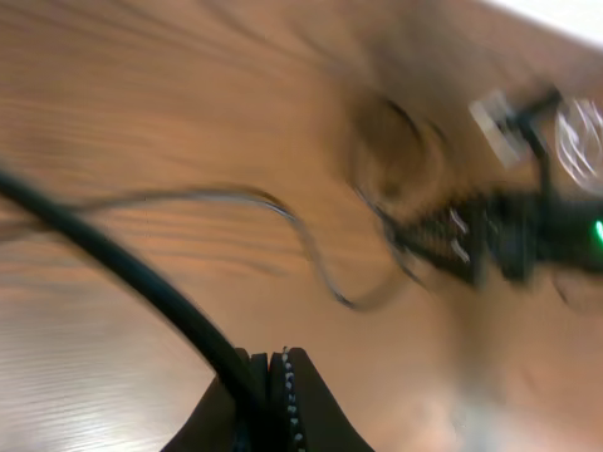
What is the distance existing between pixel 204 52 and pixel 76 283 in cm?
22.1

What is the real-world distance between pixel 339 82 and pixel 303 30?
0.064 meters

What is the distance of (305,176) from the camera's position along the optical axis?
41.1 cm

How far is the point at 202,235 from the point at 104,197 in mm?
86

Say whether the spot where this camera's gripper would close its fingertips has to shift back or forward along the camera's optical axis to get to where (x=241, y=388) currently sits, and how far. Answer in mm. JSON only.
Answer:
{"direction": "back", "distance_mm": 23}

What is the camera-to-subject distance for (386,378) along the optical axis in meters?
0.471

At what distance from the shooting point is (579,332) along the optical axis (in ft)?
2.383

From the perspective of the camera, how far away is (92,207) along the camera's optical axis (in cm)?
29.9

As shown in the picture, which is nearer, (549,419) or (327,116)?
(327,116)

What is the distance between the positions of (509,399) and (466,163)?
346 millimetres

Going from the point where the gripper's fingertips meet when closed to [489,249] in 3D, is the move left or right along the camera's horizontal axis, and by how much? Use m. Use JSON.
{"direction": "right", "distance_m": 0.131}

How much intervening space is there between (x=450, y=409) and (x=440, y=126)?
361 millimetres

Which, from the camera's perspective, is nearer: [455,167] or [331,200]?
[331,200]

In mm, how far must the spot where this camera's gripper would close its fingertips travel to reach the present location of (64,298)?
256

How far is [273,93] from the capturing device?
1.284 feet

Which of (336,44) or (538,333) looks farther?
(538,333)

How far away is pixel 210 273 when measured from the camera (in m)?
0.353

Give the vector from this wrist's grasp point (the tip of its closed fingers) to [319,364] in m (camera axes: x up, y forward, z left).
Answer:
(-0.108, 0.324, -0.027)

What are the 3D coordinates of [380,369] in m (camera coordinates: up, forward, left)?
(-0.161, 0.465, -0.087)

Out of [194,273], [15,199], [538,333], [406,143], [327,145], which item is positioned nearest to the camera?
[15,199]

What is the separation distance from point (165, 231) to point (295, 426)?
0.960ft

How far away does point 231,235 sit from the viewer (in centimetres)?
36.5

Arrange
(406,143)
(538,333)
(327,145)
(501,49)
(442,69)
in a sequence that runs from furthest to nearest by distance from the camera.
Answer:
(538,333) → (501,49) → (442,69) → (406,143) → (327,145)

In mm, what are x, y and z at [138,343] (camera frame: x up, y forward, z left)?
(-94, 317, 131)

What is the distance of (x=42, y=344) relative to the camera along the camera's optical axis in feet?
0.915

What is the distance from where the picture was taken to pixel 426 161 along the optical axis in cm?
51.2

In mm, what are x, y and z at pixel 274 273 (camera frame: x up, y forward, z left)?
(-45, 390, 27)
